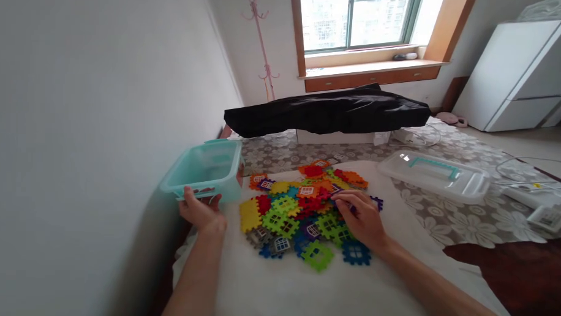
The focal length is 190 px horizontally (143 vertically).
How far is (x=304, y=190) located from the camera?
20.01 inches

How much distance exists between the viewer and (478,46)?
1.603 meters

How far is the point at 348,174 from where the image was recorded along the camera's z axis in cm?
58.8

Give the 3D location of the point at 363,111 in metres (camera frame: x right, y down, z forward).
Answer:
(0.265, -0.198, 0.587)

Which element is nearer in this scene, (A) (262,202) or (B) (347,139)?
(A) (262,202)

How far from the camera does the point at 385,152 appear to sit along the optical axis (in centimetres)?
68.2

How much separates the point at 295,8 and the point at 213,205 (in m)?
1.836

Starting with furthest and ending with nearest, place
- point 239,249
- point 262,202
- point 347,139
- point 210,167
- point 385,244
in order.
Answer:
1. point 347,139
2. point 210,167
3. point 262,202
4. point 239,249
5. point 385,244

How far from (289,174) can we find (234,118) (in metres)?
0.318

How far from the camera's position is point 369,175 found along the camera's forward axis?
1.924 feet

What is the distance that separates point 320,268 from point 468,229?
0.344 metres

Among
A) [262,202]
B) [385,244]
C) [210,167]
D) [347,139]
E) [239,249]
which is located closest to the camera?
[385,244]

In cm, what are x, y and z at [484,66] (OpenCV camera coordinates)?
(197.2, -116.0, 160.9)

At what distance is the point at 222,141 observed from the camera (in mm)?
681

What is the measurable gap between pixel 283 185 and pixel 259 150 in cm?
27.2

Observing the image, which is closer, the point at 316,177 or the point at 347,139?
the point at 316,177

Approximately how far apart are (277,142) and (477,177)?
2.095 feet

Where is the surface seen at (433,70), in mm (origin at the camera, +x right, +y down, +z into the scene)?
(1701, -1275, 1890)

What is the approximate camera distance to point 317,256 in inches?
16.98

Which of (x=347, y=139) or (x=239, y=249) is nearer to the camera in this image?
(x=239, y=249)

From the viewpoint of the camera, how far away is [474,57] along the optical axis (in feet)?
5.648

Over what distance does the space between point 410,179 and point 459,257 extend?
231mm

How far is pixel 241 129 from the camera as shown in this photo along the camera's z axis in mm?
720
